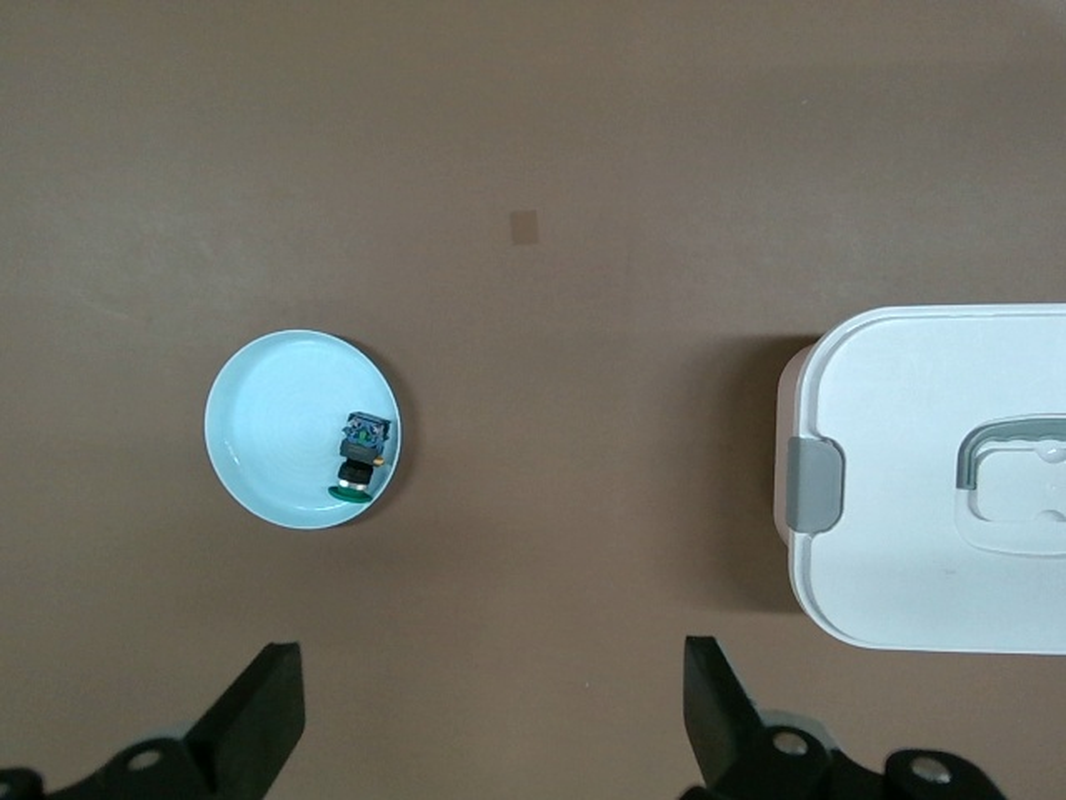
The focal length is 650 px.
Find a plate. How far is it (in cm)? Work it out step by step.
Location: (268, 419)
Opposite edges: (303, 330), (303, 529)
Span in pixels = 529 - 330 = 199 px
True span: about 18.5 cm
Distance = focal length * true span / span in pixels = 650 * 18.5 / 199 = 60.4 cm
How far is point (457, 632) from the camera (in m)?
0.624
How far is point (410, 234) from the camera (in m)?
0.585
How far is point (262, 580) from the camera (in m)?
0.632
